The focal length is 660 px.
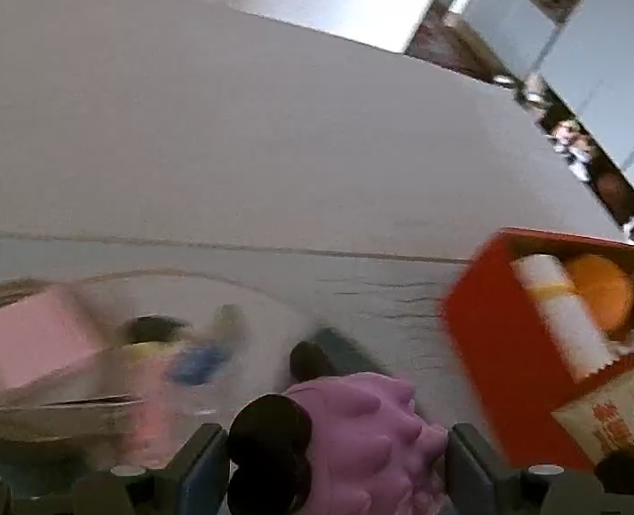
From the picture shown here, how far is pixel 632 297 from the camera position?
1.525 ft

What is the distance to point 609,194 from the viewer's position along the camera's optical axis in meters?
2.38

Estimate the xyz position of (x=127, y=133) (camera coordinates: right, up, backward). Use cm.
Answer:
(-11.7, 7.7, -39.7)

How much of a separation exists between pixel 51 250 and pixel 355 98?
31.2 cm

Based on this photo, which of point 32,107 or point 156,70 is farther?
point 156,70

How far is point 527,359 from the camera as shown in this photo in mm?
331

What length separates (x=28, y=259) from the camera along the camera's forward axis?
304mm

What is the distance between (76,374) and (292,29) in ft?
1.42

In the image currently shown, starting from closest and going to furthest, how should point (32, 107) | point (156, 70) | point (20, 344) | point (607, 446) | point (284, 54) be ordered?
point (607, 446) → point (20, 344) → point (32, 107) → point (156, 70) → point (284, 54)

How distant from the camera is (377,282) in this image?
1.295ft

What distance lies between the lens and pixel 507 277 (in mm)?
351

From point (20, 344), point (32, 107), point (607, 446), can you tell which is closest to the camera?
point (607, 446)

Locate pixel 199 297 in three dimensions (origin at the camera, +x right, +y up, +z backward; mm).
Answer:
(-59, -20, -333)

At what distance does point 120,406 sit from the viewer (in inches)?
9.63

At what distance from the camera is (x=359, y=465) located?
0.14 metres

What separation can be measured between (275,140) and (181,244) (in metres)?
0.13

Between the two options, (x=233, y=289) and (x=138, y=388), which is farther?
(x=233, y=289)

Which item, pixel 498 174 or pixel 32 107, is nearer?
pixel 32 107

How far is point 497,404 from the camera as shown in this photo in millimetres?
346

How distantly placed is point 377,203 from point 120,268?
0.19 metres

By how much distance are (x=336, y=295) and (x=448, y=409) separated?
8.9 cm

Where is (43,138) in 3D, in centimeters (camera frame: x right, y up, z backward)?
(-16.1, 7.0, -36.4)

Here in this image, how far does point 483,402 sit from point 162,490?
0.28 m
